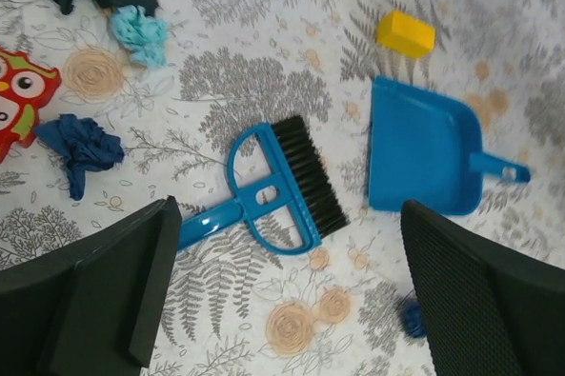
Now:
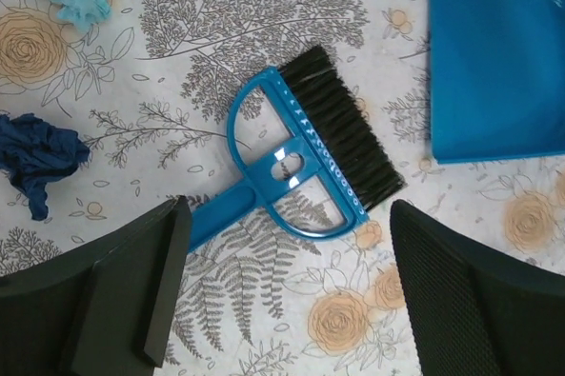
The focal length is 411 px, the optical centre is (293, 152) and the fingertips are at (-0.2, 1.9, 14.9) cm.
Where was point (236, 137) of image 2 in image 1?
[234, 167]
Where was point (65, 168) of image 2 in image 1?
[107, 163]
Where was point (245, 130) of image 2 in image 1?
[240, 164]
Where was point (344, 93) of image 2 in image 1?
[312, 150]
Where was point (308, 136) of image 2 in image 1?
[285, 175]
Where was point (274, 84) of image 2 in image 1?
[267, 134]
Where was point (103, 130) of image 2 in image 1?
[136, 143]
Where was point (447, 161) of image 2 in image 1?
[380, 209]
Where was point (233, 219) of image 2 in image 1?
[221, 228]
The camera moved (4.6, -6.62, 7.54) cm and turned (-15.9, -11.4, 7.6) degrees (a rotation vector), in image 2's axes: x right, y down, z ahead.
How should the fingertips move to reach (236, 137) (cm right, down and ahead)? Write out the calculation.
In image 1: (234, 167)
Lens distortion: small
With the camera's turn undone = (234, 167) rotated by (15.9, 11.4, -7.6) degrees = (311, 54)
Parallax in y = 54 - 137 = -83 px
Pixels from centre = 54 - 152 = -98 px
Depth = (focal length * move down - pixels from centre * move ahead) / parallax = (411 * (-6.62) - (-98) * 7.54) / (-83) = (-2720.82 - (-738.92)) / (-83) = -1981.9 / (-83) = 23.9 cm
Right of the camera = (x - centre x) * depth / focal length = (236 - 293) * 23.9 / 411 = -3.3 cm
Down from the camera = (y - centre y) * depth / focal length = (137 - 152) * 23.9 / 411 = -0.9 cm
From the fingertips = (right, down, depth) - fingertips = (-3.3, -0.9, 23.9) - (-0.2, 1.9, 14.9) = (-3.1, -2.8, 9.0) cm
Between the fingers? no
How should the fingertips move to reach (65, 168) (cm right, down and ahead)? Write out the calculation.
In image 1: (107, 163)
Lens distortion: small
With the camera's turn undone = (107, 163) rotated by (15.9, 11.4, -7.6) degrees = (191, 68)
Parallax in x = 191 - 65 = 126 px
Pixels from centre = 191 - 293 = -102 px
Depth = (focal length * move right - pixels from centre * move ahead) / parallax = (411 * 4.6 - (-102) * 7.54) / 126 = (1890.6 - (-769.08)) / 126 = 2659.68 / 126 = 21.1 cm
Right of the camera = (x - centre x) * depth / focal length = (65 - 293) * 21.1 / 411 = -11.7 cm
Down from the camera = (y - centre y) * depth / focal length = (168 - 152) * 21.1 / 411 = 0.8 cm
From the fingertips = (right, down, depth) - fingertips = (-11.7, 0.8, 21.1) - (-0.2, 1.9, 14.9) = (-11.5, -1.1, 6.2) cm
Between the fingers? no
